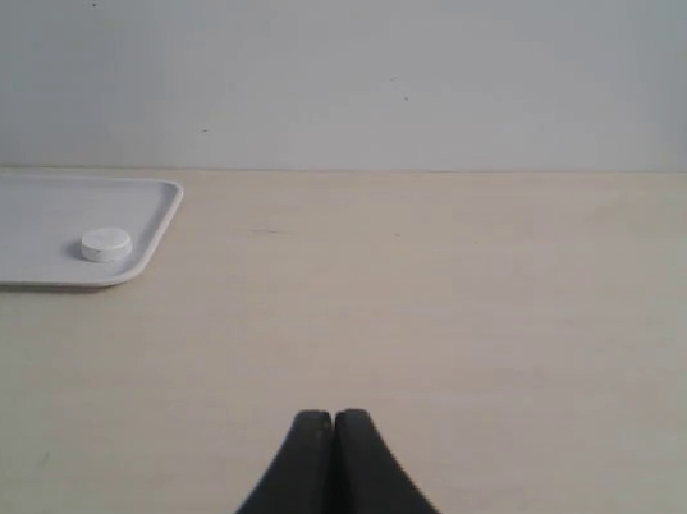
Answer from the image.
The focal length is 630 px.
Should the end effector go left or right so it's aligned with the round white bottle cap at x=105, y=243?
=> Left.
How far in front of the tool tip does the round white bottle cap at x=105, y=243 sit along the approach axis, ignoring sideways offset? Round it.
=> About 40 cm.
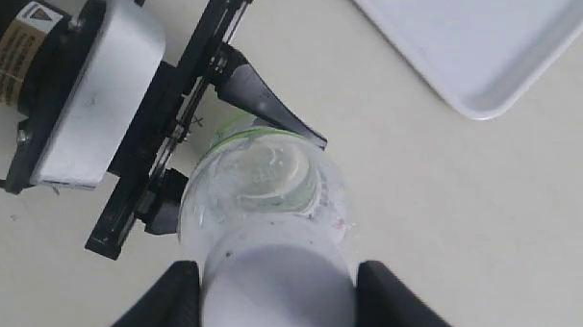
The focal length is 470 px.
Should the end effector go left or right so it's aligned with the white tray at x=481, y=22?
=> Right.
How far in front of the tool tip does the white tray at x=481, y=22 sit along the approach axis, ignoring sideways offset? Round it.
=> About 28 cm.
